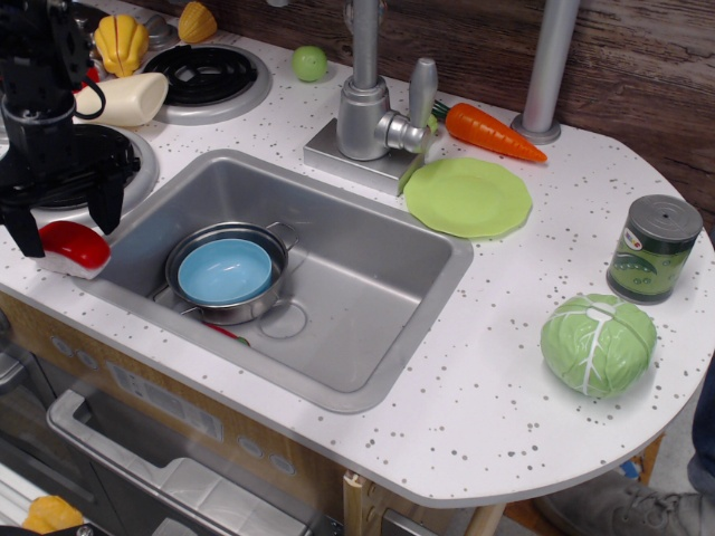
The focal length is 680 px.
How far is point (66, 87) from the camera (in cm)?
39.6
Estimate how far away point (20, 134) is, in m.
0.41
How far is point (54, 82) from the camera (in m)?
0.38
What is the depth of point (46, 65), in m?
0.37
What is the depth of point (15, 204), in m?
0.42
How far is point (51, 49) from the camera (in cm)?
38.3
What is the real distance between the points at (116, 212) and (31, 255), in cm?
6.2
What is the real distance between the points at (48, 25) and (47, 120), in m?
0.06
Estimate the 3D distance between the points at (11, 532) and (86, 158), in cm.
25.4
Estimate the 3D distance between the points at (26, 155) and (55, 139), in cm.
2.7
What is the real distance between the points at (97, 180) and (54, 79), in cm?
9.1
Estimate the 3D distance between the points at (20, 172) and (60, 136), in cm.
3.8
